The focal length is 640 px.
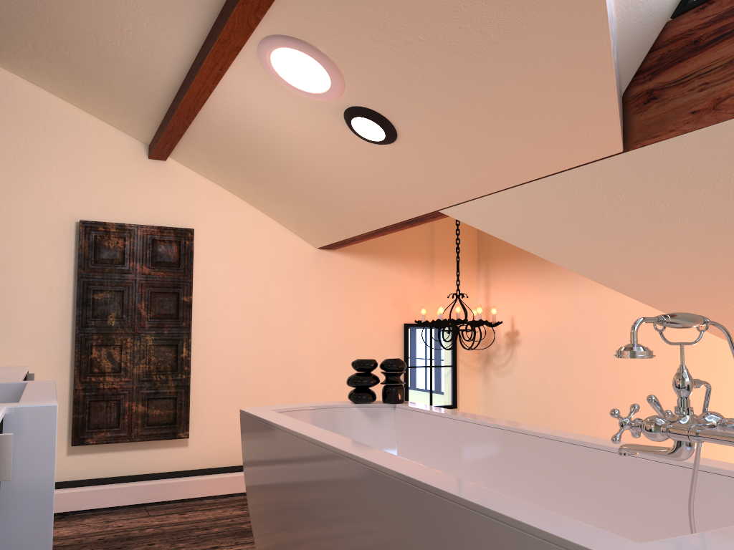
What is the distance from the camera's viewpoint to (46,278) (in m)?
3.59

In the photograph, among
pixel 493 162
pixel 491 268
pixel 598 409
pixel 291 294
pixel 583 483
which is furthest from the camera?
pixel 491 268

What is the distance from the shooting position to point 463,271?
16.0 ft

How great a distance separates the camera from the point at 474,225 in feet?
9.36

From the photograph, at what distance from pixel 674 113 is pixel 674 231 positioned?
15.4 inches

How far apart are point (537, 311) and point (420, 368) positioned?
3.07ft

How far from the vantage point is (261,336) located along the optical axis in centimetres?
413

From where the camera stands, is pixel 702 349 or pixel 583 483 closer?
pixel 583 483

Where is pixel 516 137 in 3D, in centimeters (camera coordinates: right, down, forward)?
(52, -57, 222)

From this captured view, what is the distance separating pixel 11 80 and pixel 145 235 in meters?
1.12

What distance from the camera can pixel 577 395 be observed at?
3.97 m

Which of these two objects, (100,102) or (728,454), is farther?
(100,102)

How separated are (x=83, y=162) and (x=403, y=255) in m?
2.19

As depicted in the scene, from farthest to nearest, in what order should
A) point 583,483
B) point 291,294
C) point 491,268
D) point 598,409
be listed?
1. point 491,268
2. point 291,294
3. point 598,409
4. point 583,483

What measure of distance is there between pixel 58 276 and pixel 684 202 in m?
3.20

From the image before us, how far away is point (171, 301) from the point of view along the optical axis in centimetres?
382

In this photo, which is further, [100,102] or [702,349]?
[100,102]

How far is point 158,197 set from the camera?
12.8 ft

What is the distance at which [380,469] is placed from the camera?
1539mm

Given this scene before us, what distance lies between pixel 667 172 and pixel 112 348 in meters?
3.02

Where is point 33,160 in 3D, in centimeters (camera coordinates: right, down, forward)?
(-190, -79, 361)

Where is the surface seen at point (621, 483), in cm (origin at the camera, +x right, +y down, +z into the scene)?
(71, 51, 177)

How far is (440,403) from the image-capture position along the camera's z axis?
472cm
